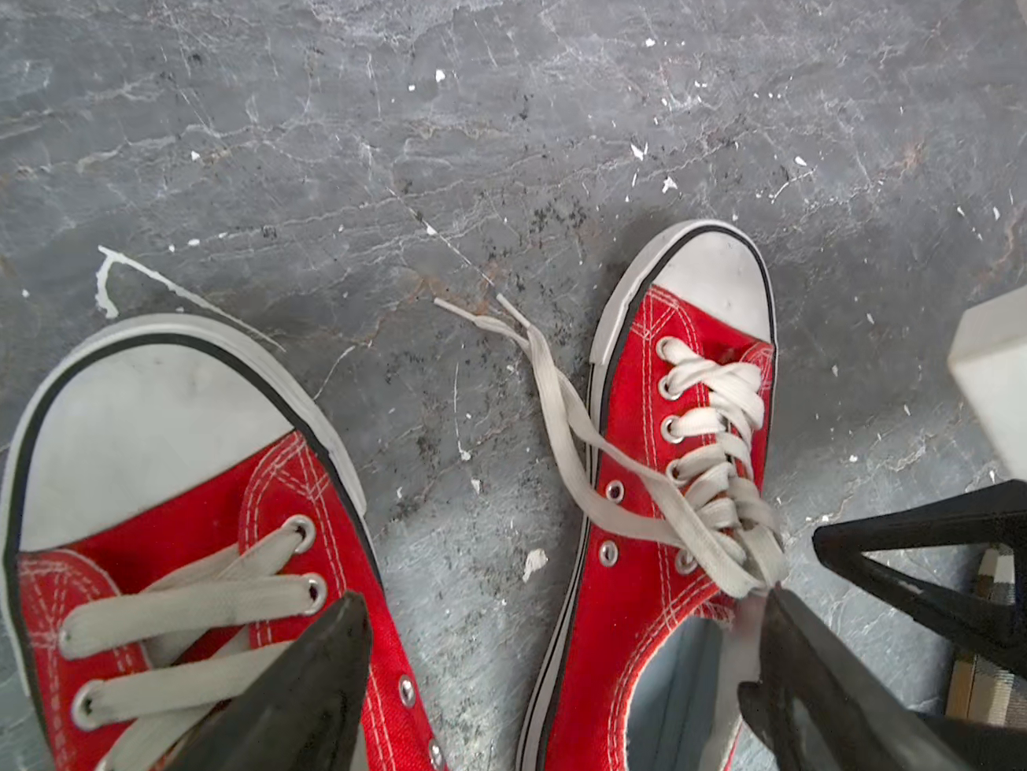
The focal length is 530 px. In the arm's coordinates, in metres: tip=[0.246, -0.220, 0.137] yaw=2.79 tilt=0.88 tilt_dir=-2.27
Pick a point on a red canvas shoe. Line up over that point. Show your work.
Red canvas shoe: pixel (185, 541)
Spot straight below the gripper: (443, 579)
Gap right in the image ~ -0.078 m
Gap up in the image ~ 0.014 m
Image right, in the arm's axes = (cos(yaw), sin(yaw)) = (cos(2.79), sin(2.79)) = (-0.939, 0.344)
Image up, in the arm's axes = (-sin(yaw), cos(yaw)) = (-0.344, -0.939)
Move = gap right * image right + gap up * image up = -0.078 * (-0.939, 0.344) + 0.014 * (-0.344, -0.939) = (0.068, -0.040) m
Target = tip + move = (0.246, -0.220) + (0.068, -0.040) = (0.314, -0.260) m
Distance to move = sqrt(0.068**2 + (-0.040)**2) = 0.079 m
Lined up before the move (within 0.02 m)? 0.079 >= 0.02, so no
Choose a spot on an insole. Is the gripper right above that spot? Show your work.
Insole: pixel (673, 702)
Spot straight below the gripper: (443, 579)
Gap right in the image ~ 0.071 m
Gap up in the image ~ -0.035 m
Image right, in the arm's axes = (cos(yaw), sin(yaw)) = (cos(2.79), sin(2.79)) = (-0.939, 0.344)
Image up, in the arm's axes = (-sin(yaw), cos(yaw)) = (-0.344, -0.939)
Move = gap right * image right + gap up * image up = 0.071 * (-0.939, 0.344) + (-0.035) * (-0.344, -0.939) = (-0.055, 0.057) m
Target = tip + move = (0.246, -0.220) + (-0.055, 0.057) = (0.191, -0.163) m
Distance to move = sqrt((-0.055)**2 + 0.057**2) = 0.079 m
Lined up (within 0.02 m)? 0.079 >= 0.02, so no
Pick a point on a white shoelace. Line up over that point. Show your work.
White shoelace: pixel (741, 557)
Spot straight below the gripper: (443, 579)
Gap right in the image ~ 0.082 m
Gap up in the image ~ 0.009 m
Image right, in the arm's axes = (cos(yaw), sin(yaw)) = (cos(2.79), sin(2.79)) = (-0.939, 0.344)
Image up, in the arm's axes = (-sin(yaw), cos(yaw)) = (-0.344, -0.939)
Move = gap right * image right + gap up * image up = 0.082 * (-0.939, 0.344) + 0.009 * (-0.344, -0.939) = (-0.080, 0.020) m
Target = tip + move = (0.246, -0.220) + (-0.080, 0.020) = (0.166, -0.200) m
Distance to move = sqrt((-0.080)**2 + 0.020**2) = 0.082 m
Lined up before the move (within 0.02 m)? 0.082 >= 0.02, so no
